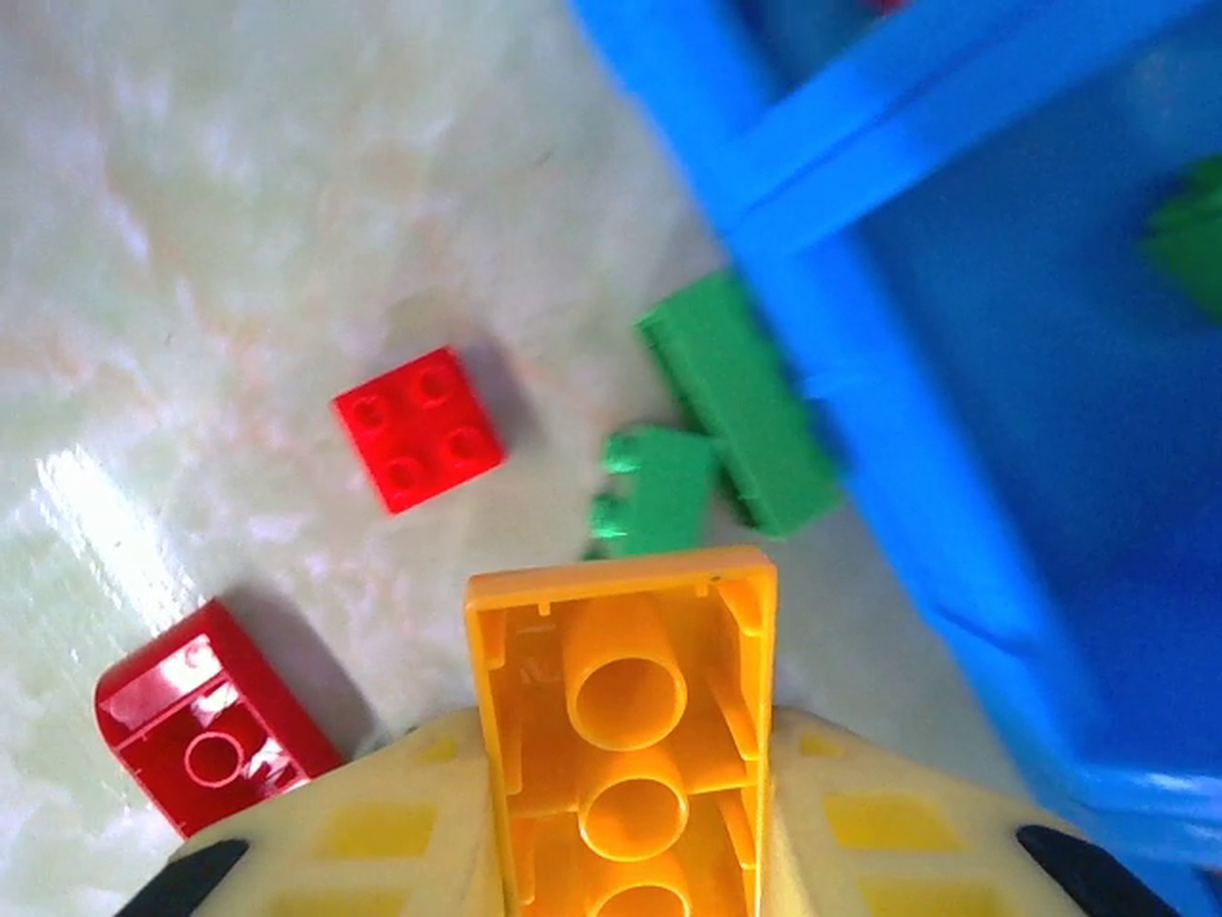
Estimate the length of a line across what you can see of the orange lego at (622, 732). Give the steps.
Actual size ≈ 3.0 cm
Endpoints: (484, 732), (768, 732)
Size in pixels = 768 - 484 = 284 px
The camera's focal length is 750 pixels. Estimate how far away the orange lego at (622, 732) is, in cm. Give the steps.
Depth = focal length · actual size / size in pixels = 750 · 3.0 / 284 = 7.9 cm
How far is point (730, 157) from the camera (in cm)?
15.0
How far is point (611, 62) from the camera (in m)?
0.178
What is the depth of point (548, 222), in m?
0.199
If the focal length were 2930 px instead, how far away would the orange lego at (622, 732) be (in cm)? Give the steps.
Depth = focal length · actual size / size in pixels = 2930 · 3.0 / 284 = 31.0 cm
